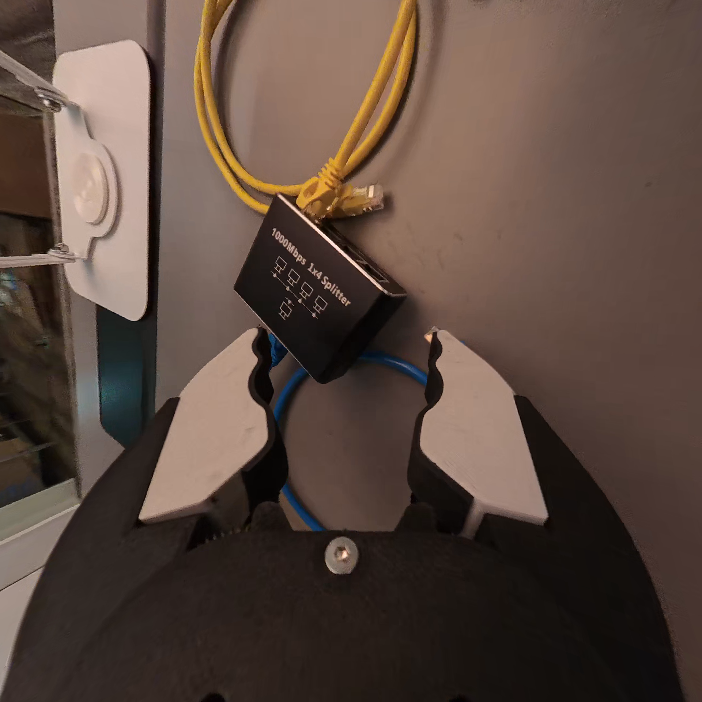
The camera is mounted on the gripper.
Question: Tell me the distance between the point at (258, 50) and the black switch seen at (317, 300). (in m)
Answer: approximately 0.167 meters

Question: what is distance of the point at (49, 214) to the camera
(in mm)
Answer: approximately 1881 millimeters

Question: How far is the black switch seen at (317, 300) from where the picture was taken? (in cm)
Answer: approximately 14.6 centimeters

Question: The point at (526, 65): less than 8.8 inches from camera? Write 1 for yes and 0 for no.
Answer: 1

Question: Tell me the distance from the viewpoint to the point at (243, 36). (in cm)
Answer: approximately 18.4 centimeters

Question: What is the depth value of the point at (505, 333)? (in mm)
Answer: approximately 141 millimeters

